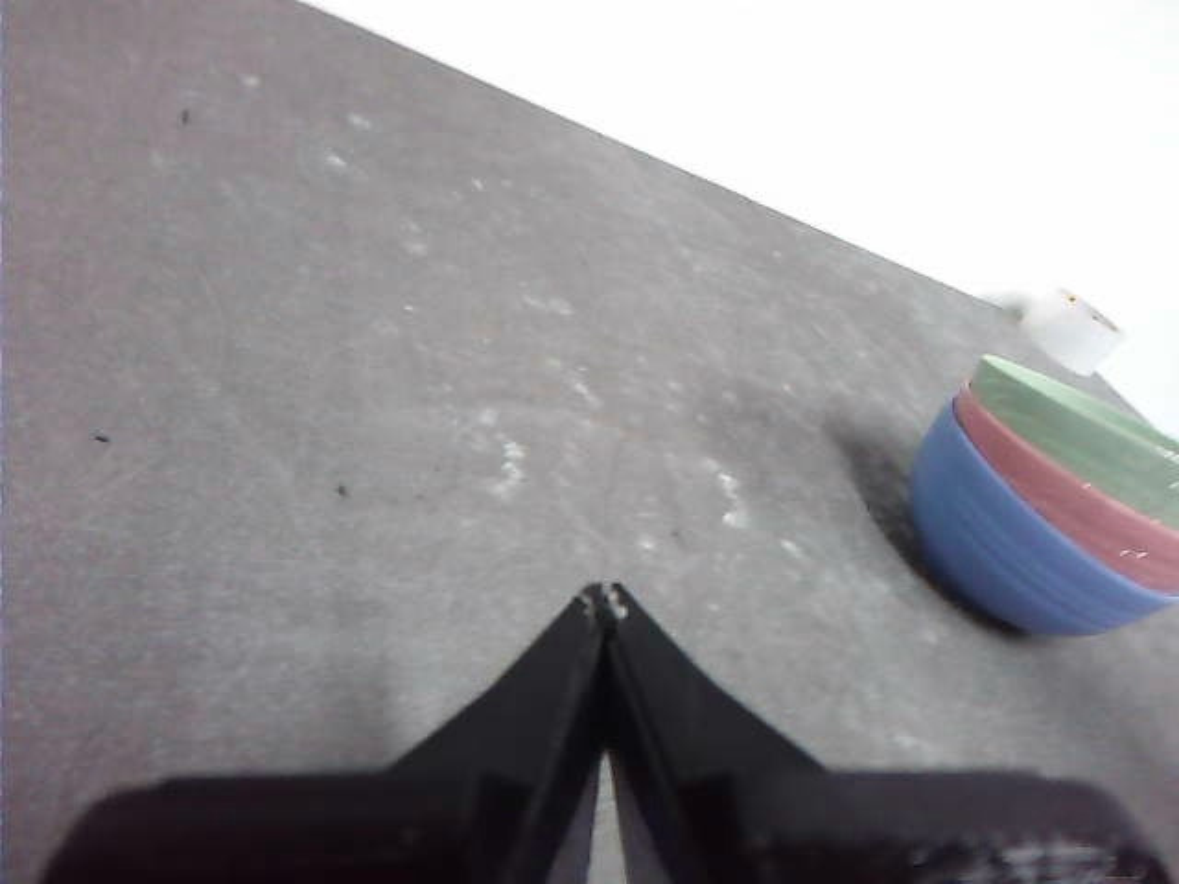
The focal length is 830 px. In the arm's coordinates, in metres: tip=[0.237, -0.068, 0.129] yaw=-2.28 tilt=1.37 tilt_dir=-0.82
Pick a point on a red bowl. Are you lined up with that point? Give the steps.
Red bowl: pixel (1135, 544)
Where the gripper would land if it went straight down: below the image
Gap right in the image ≈ 0.278 m
Gap up in the image ≈ 0.191 m
Image right, in the arm's axes = (cos(yaw), sin(yaw)) = (cos(-2.28), sin(-2.28)) = (-0.651, -0.759)
Image up, in the arm's axes = (-sin(yaw), cos(yaw)) = (0.759, -0.651)
Move = gap right × image right + gap up × image up = 0.278 × (-0.651, -0.759) + 0.191 × (0.759, -0.651) = (-0.036, -0.335) m
New position = tip + move = (0.237, -0.068) + (-0.036, -0.335) = (0.201, -0.403) m
Length of the move = √((-0.036)² + (-0.335)²) = 0.337 m
Lined up (within 0.02 m)? 0.337 ≥ 0.02, so no
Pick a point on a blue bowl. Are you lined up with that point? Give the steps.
Blue bowl: pixel (988, 544)
Where the gripper would land if it went straight down: below the image
Gap right in the image ≈ 0.247 m
Gap up in the image ≈ 0.220 m
Image right, in the arm's axes = (cos(yaw), sin(yaw)) = (cos(-2.28), sin(-2.28)) = (-0.651, -0.759)
Image up, in the arm's axes = (-sin(yaw), cos(yaw)) = (0.759, -0.651)
Move = gap right × image right + gap up × image up = 0.247 × (-0.651, -0.759) + 0.220 × (0.759, -0.651) = (0.006, -0.331) m
New position = tip + move = (0.237, -0.068) + (0.006, -0.331) = (0.243, -0.399) m
Length of the move = √(0.006² + (-0.331)²) = 0.331 m
Lined up (within 0.02 m)? 0.331 ≥ 0.02, so no
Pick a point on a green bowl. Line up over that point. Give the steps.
Green bowl: pixel (1111, 450)
Where the gripper would land if it went straight down: below the image
Gap right in the image ≈ 0.248 m
Gap up in the image ≈ 0.209 m
Image right, in the arm's axes = (cos(yaw), sin(yaw)) = (cos(-2.28), sin(-2.28)) = (-0.651, -0.759)
Image up, in the arm's axes = (-sin(yaw), cos(yaw)) = (0.759, -0.651)
Move = gap right × image right + gap up × image up = 0.248 × (-0.651, -0.759) + 0.209 × (0.759, -0.651) = (-0.003, -0.324) m
New position = tip + move = (0.237, -0.068) + (-0.003, -0.324) = (0.234, -0.392) m
Length of the move = √((-0.003)² + (-0.324)²) = 0.324 m
Lined up before the move (within 0.02 m)? 0.324 ≥ 0.02, so no
